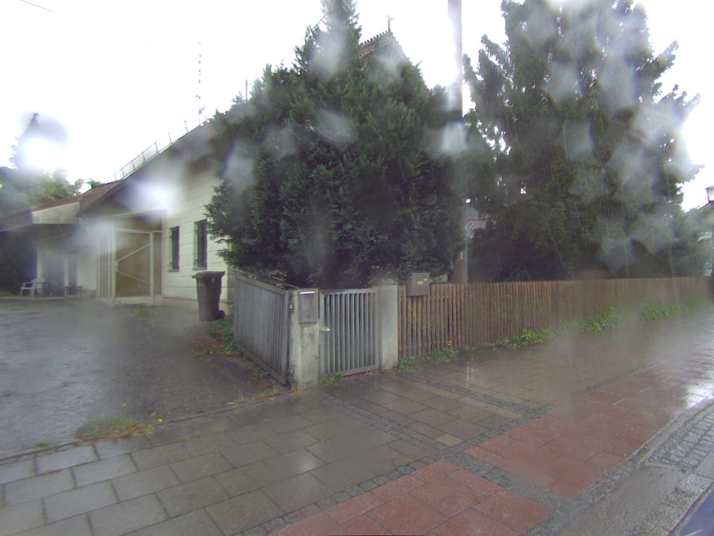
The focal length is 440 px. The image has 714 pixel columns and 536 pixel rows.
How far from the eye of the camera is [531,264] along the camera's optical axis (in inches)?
612

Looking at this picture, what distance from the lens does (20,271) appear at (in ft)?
91.5

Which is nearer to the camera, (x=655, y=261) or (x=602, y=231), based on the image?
(x=602, y=231)

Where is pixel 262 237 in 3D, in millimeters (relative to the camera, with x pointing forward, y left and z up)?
(6642, 1390, 433)

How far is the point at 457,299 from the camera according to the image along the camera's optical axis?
6.72m

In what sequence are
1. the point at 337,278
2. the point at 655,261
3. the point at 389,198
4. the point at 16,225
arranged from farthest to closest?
the point at 16,225, the point at 655,261, the point at 337,278, the point at 389,198

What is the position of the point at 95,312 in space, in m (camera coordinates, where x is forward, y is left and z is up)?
(11.11, 6.35, -1.04)

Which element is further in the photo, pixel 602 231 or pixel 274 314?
pixel 602 231

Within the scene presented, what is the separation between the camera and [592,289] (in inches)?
377

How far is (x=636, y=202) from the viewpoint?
10300 mm

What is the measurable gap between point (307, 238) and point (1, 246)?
24.4m

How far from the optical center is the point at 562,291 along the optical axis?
8747 millimetres

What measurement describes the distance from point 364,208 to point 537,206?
6159 mm

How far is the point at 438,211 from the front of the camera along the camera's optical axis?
21.5ft

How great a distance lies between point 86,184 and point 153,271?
56.0 feet

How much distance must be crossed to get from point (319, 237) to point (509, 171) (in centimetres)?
694

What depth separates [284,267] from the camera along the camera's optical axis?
706 cm

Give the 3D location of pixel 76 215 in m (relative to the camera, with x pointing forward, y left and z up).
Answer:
(19.19, 11.73, 2.11)

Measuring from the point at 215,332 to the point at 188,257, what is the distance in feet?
15.4

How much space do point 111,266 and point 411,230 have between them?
9553 millimetres

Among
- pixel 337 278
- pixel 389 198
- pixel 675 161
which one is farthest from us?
pixel 675 161

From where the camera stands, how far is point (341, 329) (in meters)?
6.43

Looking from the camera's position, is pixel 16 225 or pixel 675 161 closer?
pixel 675 161
